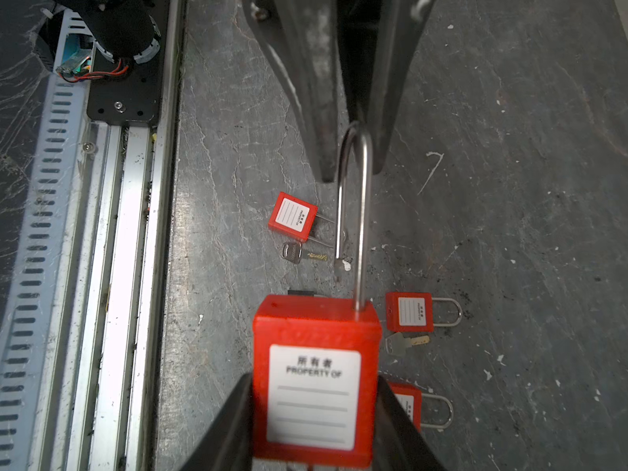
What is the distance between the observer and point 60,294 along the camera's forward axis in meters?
0.258

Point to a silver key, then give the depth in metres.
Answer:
(292, 251), 0.301 metres

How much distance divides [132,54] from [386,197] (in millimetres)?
330

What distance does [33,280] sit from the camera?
0.845ft

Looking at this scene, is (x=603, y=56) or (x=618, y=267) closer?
(x=618, y=267)

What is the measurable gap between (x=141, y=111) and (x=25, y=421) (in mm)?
299

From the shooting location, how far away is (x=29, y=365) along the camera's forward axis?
24.4cm

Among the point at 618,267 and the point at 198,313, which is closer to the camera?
the point at 198,313

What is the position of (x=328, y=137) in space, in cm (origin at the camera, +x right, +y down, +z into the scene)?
(0.5, -3.1, 9.2)

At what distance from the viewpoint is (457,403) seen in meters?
0.297

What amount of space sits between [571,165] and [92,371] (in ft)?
2.070

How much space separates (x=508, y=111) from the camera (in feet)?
1.274

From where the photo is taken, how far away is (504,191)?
0.360m

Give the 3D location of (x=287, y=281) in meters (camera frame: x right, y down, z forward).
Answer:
(-0.030, 0.047, 0.295)

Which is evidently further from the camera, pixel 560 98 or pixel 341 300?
pixel 560 98

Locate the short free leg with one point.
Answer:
[337, 261]

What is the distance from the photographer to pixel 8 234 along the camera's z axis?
0.261m

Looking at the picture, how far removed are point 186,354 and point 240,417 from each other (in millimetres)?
231

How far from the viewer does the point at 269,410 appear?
8.3 cm
